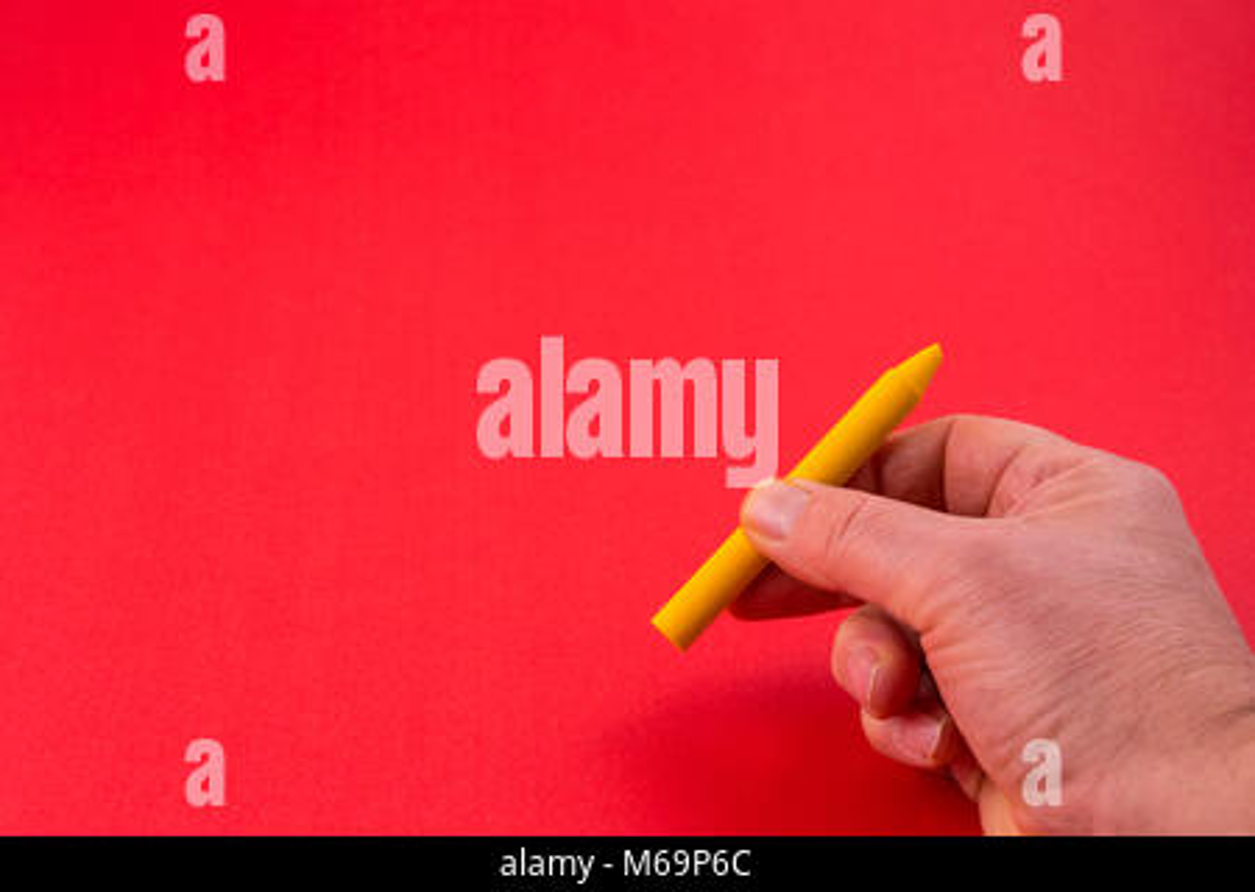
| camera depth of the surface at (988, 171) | 19.2 in. |
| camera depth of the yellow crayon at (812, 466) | 14.6 in. |
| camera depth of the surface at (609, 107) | 19.7 in. |
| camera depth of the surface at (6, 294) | 18.2 in. |
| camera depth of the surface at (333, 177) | 19.1 in. |
